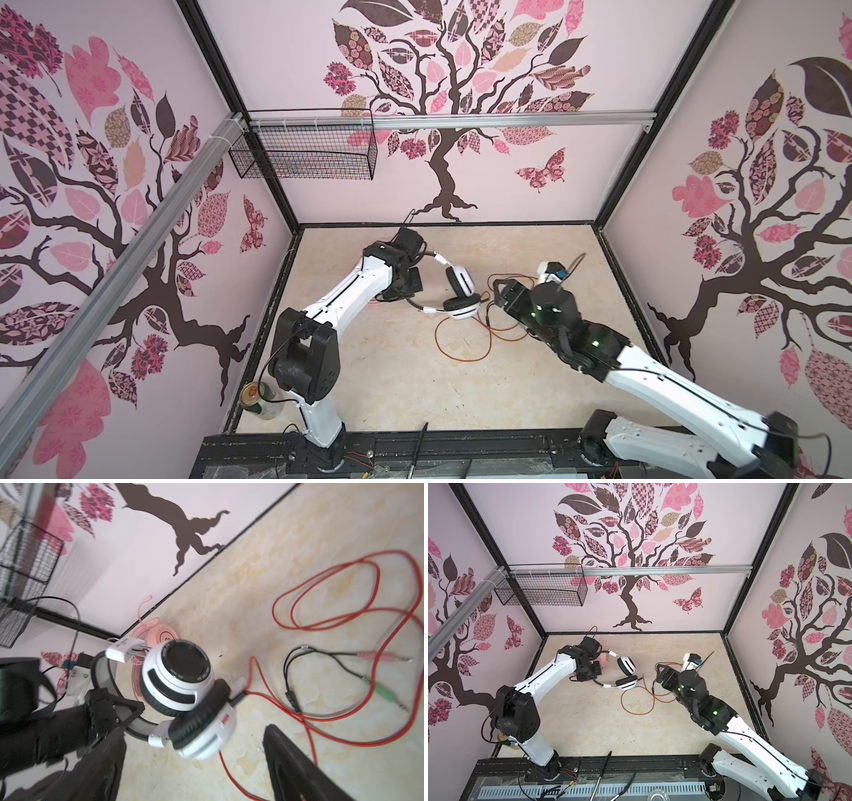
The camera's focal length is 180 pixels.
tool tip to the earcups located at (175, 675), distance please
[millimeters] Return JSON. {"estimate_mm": 78}
